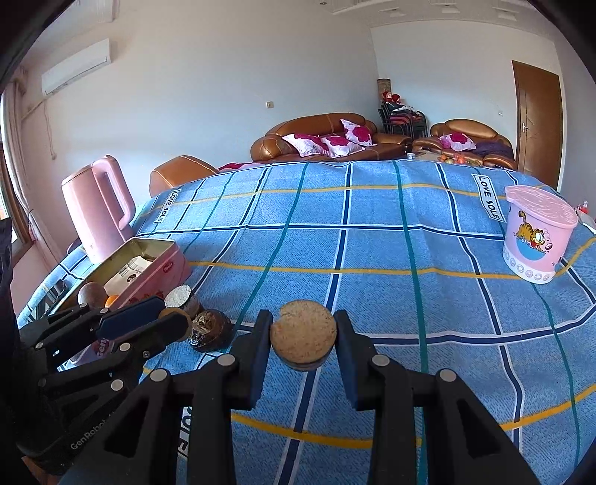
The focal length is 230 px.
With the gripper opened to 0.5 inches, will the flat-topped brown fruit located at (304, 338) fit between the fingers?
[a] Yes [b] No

b

